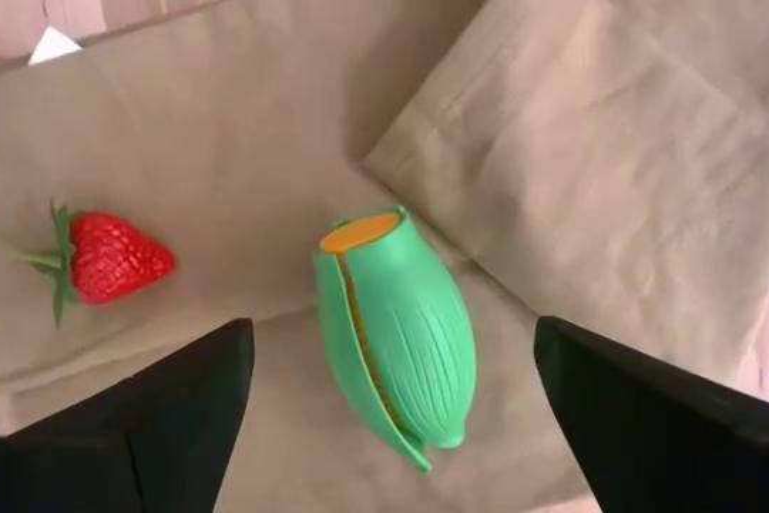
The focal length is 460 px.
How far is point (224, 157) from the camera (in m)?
0.163
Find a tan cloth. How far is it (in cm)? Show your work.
Pixel: (601, 177)
Edges: (534, 308), (653, 35)
Apparent size = sqrt((653 - 534)^2 + (308 - 35)^2) = 298 px
Real size ≈ 10.4 cm
Distance = focal length * real size / apparent size = 460 * 10.4 / 298 = 16.1 cm
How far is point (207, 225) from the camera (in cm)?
16.9
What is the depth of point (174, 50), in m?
0.164
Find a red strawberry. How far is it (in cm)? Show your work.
Pixel: (108, 261)
Edges: (75, 213), (117, 297)
Apparent size = sqrt((117 - 75)^2 + (297 - 213)^2) = 94 px
Real size ≈ 3.2 cm
Distance = focal length * real size / apparent size = 460 * 3.2 / 94 = 15.7 cm
